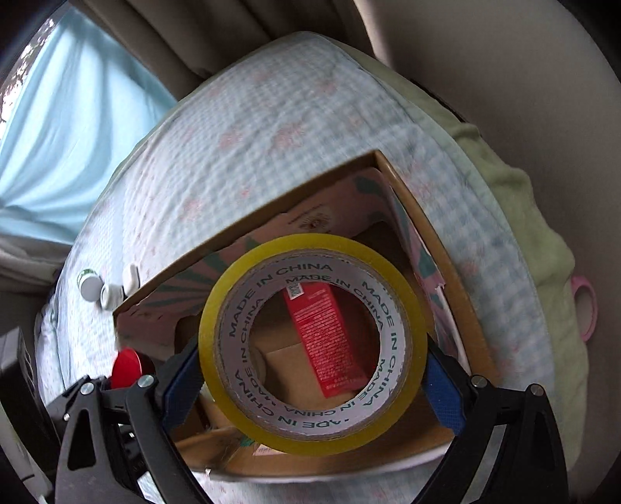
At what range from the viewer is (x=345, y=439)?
7.5 cm

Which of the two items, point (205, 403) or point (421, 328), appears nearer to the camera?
point (421, 328)

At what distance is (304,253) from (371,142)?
0.654 ft

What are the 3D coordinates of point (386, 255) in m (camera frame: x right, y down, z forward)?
(0.066, -0.008, 0.201)

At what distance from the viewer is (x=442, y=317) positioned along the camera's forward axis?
12.5 centimetres

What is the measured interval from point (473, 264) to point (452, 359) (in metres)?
0.132

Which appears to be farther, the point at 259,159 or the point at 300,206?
the point at 259,159

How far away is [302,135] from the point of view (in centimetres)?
26.8

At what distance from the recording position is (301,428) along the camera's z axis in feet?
0.262

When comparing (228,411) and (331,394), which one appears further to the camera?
(331,394)

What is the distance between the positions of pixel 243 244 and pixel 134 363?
0.146 m

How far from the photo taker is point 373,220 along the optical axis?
19.7 centimetres

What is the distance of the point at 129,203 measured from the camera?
0.417 metres

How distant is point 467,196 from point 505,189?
59 millimetres

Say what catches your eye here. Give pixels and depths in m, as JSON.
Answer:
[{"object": "yellow tape roll", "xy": [313, 434], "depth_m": 0.076}]

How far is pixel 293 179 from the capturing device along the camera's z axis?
0.848 ft

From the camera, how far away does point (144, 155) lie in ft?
1.403

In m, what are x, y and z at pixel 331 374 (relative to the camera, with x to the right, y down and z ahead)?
(0.015, 0.082, 0.165)
